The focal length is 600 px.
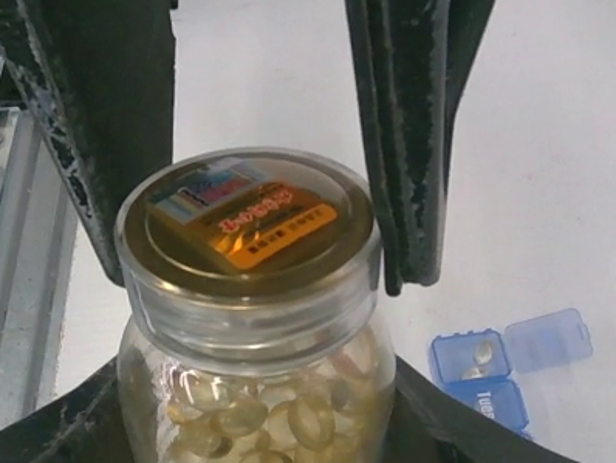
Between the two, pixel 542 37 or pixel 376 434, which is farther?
pixel 542 37

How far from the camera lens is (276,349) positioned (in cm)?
8.3

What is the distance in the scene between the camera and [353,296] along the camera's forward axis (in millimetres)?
85

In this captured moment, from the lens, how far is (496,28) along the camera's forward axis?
490 mm

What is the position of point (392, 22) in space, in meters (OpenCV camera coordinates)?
(0.010, -0.024, 0.073)

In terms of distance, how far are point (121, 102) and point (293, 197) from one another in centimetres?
3.6

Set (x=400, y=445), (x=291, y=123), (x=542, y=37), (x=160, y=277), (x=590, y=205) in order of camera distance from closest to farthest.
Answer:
(x=160, y=277)
(x=400, y=445)
(x=590, y=205)
(x=291, y=123)
(x=542, y=37)

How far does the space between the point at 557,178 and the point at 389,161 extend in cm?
36.6

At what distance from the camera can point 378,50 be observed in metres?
0.075

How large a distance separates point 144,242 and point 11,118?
437 mm

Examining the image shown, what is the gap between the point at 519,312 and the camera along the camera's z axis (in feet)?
1.192

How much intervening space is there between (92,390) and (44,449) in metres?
0.027

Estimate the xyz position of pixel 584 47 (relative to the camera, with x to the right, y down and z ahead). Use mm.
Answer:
(206, -137, 477)

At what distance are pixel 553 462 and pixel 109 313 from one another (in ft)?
1.078

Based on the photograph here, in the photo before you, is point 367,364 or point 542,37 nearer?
point 367,364

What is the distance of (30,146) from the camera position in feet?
1.457

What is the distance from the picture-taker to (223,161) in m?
0.100

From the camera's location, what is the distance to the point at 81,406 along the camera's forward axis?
9.7 cm

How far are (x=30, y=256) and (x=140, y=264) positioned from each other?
35.4 centimetres

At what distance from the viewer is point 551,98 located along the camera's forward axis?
0.451 metres

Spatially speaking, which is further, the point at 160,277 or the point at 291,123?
the point at 291,123

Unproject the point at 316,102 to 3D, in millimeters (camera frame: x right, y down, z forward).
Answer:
(6, -93, 454)

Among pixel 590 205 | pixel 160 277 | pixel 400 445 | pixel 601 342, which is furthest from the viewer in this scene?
pixel 590 205
